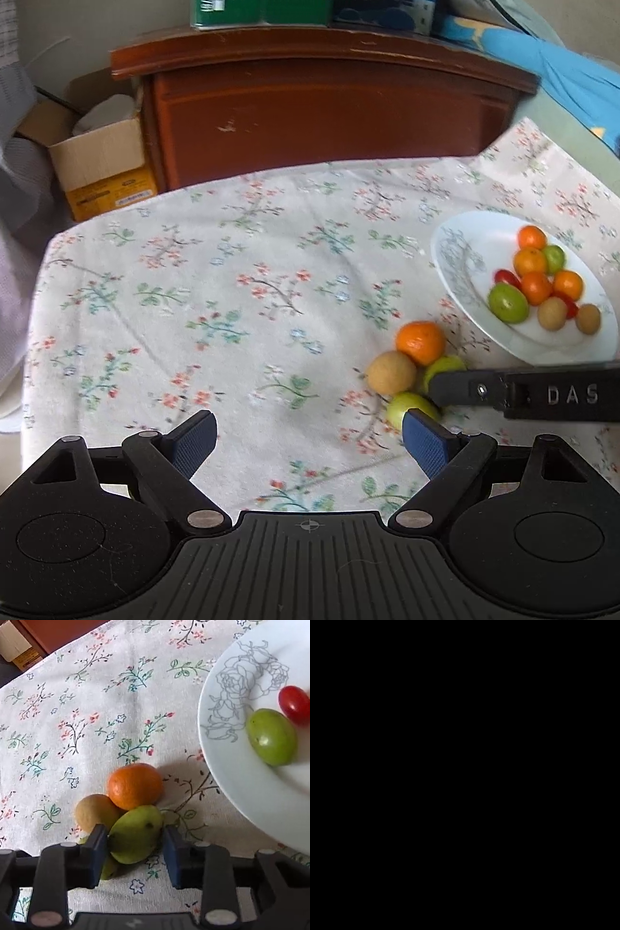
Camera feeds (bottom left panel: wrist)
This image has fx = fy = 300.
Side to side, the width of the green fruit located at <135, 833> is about 3 centimeters.
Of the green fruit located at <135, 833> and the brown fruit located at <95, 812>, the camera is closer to the green fruit.
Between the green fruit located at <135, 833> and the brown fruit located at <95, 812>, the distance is 5 centimeters.
